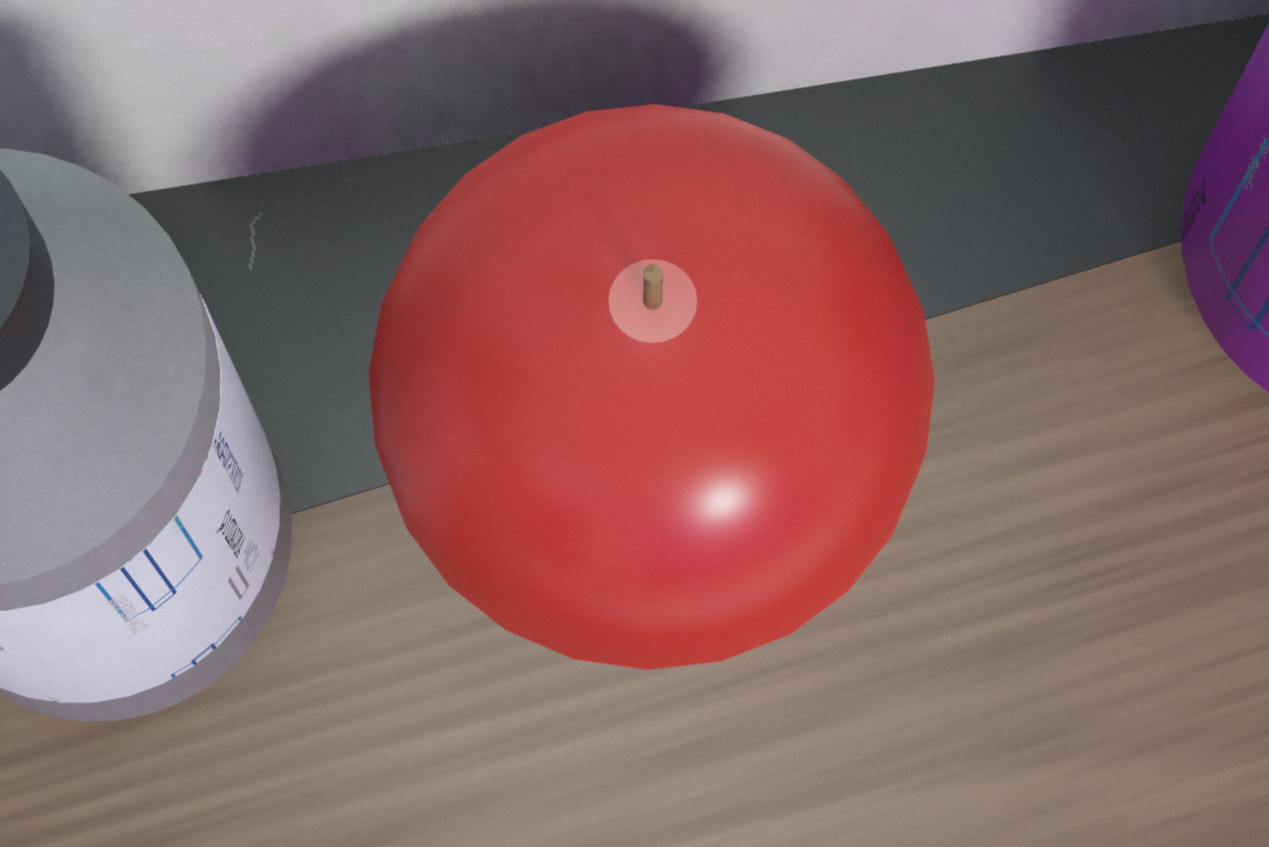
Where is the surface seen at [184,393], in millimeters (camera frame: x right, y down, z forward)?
(-55, -4, 324)

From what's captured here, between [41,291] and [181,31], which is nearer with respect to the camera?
[41,291]

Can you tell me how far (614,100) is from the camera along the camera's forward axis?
0.42m

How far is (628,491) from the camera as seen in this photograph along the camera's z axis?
1.121 feet

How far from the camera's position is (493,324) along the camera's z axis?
0.35 metres

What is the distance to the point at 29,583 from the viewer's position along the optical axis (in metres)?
0.32

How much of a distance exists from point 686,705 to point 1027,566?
5.7 cm

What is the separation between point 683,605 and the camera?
13.83 inches

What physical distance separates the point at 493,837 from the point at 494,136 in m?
0.11

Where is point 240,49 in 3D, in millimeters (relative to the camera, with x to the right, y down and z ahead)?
(-57, -54, 383)

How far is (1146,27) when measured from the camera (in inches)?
16.99

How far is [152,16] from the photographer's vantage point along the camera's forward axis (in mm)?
369

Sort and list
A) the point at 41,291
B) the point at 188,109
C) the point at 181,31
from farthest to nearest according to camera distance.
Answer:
the point at 188,109, the point at 181,31, the point at 41,291

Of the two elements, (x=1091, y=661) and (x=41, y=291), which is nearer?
(x=41, y=291)

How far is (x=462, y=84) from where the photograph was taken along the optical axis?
40.8cm

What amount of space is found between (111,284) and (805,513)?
0.10 m

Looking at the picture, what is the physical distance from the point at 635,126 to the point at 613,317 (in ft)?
0.11

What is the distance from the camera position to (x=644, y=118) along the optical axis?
1.192 feet

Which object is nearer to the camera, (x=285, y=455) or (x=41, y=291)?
(x=41, y=291)

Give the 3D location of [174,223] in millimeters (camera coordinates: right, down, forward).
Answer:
(-73, -32, 424)

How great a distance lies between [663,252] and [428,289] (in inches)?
1.31

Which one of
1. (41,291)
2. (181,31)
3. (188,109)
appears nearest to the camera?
(41,291)

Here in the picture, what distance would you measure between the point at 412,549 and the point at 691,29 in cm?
9.0
